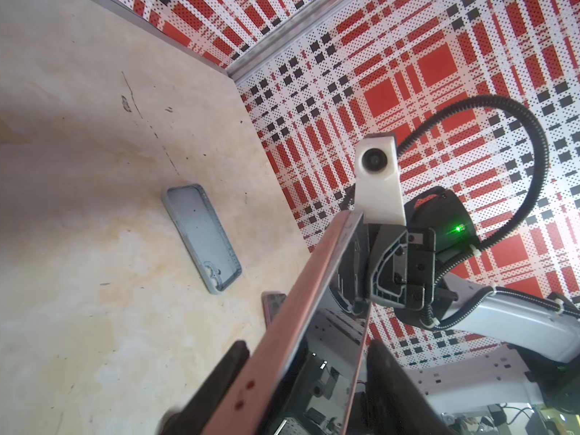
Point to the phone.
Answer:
(323, 346)

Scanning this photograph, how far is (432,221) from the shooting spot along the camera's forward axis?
26.3 cm

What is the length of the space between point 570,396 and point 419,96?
58.4cm

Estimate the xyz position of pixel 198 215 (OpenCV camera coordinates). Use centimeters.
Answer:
(-13.2, -0.3, 37.1)

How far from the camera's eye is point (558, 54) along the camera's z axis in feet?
1.59

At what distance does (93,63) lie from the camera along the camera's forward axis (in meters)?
0.32

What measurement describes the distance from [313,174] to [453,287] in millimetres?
477

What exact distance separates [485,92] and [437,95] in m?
0.10

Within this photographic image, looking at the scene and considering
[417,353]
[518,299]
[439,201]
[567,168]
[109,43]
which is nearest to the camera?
[439,201]

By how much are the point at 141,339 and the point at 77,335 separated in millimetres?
51

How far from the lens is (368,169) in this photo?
0.695 ft

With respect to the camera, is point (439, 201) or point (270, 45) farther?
point (270, 45)

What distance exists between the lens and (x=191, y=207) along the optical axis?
0.36 metres

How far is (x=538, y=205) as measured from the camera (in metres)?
0.55

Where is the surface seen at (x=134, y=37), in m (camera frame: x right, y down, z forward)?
(-0.238, -0.259, 0.394)

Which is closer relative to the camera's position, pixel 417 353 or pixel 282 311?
pixel 282 311

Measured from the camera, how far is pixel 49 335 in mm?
195

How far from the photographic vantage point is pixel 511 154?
547 mm
